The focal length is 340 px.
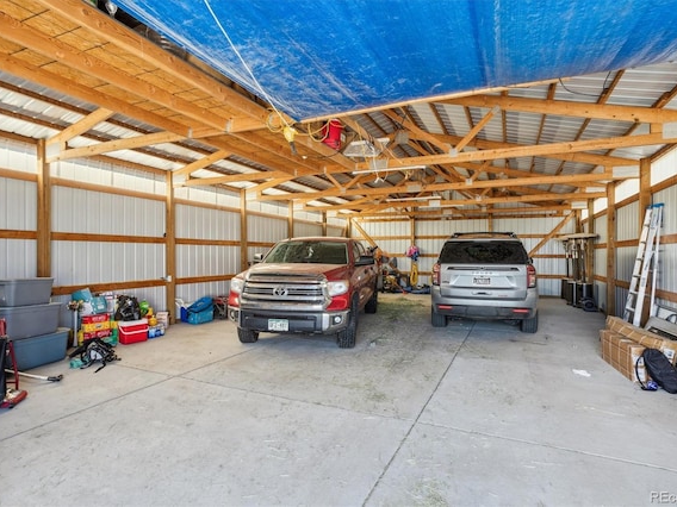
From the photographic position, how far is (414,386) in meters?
3.86

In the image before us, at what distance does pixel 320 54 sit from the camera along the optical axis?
2.05 meters

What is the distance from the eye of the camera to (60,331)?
5068 millimetres

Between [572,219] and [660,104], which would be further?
[572,219]

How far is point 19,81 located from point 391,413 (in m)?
5.71

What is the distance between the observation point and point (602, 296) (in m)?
8.88

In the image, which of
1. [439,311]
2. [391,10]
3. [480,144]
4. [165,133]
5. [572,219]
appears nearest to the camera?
[391,10]

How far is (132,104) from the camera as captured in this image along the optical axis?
14.0 ft

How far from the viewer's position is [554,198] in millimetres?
9617

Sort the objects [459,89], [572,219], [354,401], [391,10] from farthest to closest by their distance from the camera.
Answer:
1. [572,219]
2. [354,401]
3. [459,89]
4. [391,10]

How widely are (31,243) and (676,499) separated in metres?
7.96

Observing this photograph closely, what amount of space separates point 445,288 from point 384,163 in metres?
2.56

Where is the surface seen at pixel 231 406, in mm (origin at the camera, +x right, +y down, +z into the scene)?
(-1043, 1506, 3367)

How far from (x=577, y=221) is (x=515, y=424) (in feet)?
40.5

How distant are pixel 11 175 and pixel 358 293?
5.69m

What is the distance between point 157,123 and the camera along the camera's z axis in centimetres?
448

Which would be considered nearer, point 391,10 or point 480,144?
point 391,10

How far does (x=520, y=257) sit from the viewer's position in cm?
579

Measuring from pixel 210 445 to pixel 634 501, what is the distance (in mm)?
2844

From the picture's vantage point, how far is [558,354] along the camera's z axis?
5.01m

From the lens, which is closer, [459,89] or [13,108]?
[459,89]

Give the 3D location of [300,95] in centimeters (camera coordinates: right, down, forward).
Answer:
(-28, -120, 259)

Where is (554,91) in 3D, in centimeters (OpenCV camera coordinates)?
(292, -219, 450)
